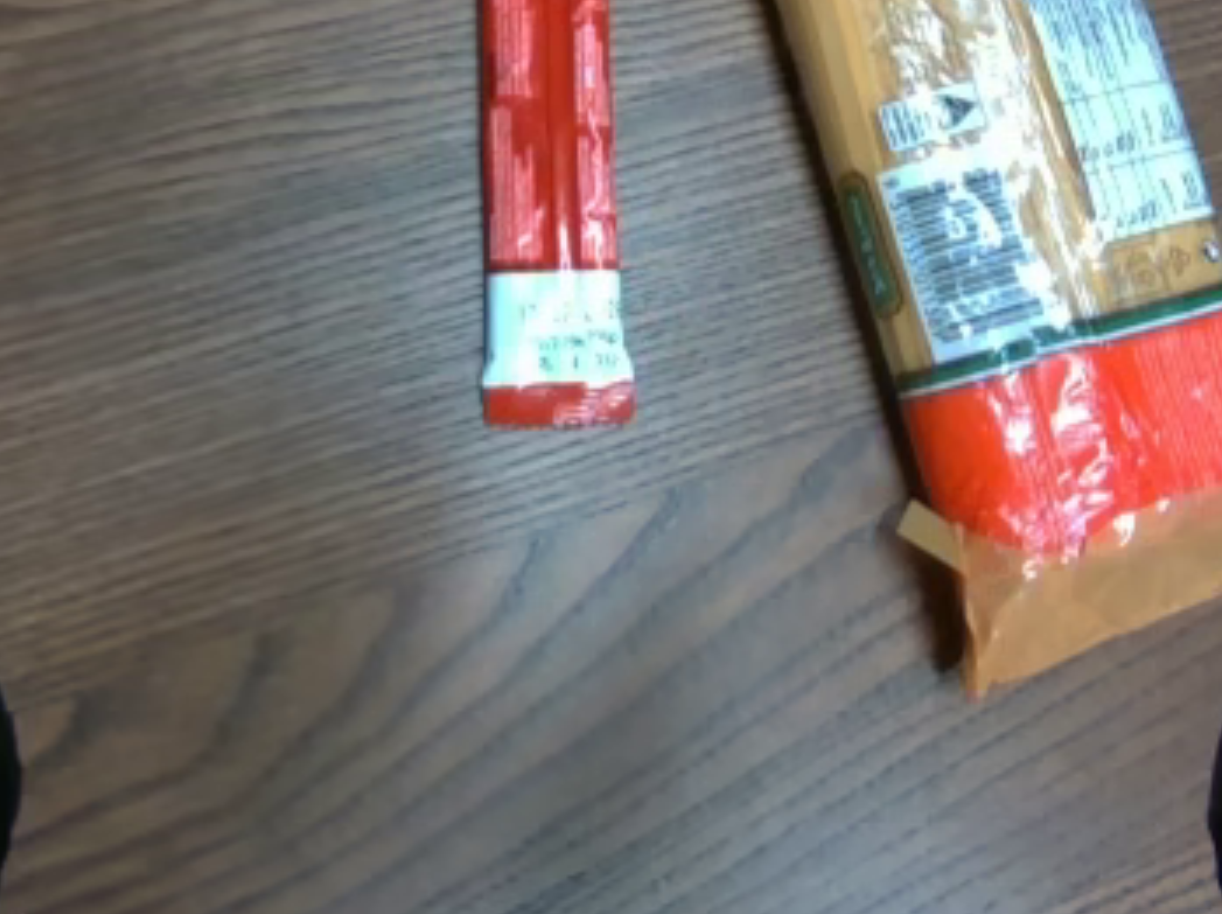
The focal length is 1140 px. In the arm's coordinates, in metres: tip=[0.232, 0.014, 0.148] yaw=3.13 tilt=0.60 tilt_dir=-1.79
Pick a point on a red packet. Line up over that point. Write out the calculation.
Red packet: pixel (561, 372)
Going straight down, the gripper lands at: (489, 578)
Error right in the image ≈ 0.014 m
Error up in the image ≈ 0.045 m
Image right, in the arm's axes = (cos(yaw), sin(yaw)) = (cos(3.13), sin(3.13)) = (-1.000, 0.012)
Image up, in the arm's axes = (-sin(yaw), cos(yaw)) = (-0.012, -1.000)
Move = error right × image right + error up × image up = 0.014 × (-1.000, 0.012) + 0.045 × (-0.012, -1.000) = (-0.015, -0.045) m
Target = tip + move = (0.232, 0.014) + (-0.015, -0.045) = (0.217, -0.031) m
Distance to move = √((-0.015)² + (-0.045)²) = 0.047 m
Lined up before the move (within 0.02 m)? 0.047 ≥ 0.02, so no
